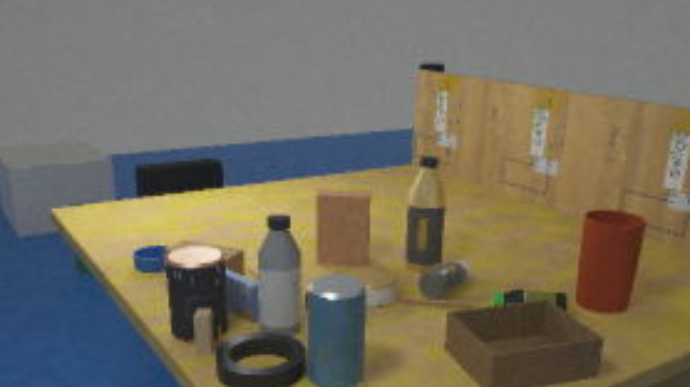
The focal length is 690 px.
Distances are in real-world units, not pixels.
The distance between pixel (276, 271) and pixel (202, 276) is 93mm.
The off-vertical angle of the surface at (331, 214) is 0 deg.
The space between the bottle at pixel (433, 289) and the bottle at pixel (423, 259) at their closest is 41mm.
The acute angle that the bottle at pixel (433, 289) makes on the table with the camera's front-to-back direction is 40 deg.
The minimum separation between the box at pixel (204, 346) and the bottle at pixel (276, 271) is 71mm.
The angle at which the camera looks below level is 15 deg.
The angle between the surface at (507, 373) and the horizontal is 90 deg.
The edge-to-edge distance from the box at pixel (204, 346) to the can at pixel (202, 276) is 10mm.
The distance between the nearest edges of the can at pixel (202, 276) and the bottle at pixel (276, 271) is 42mm.
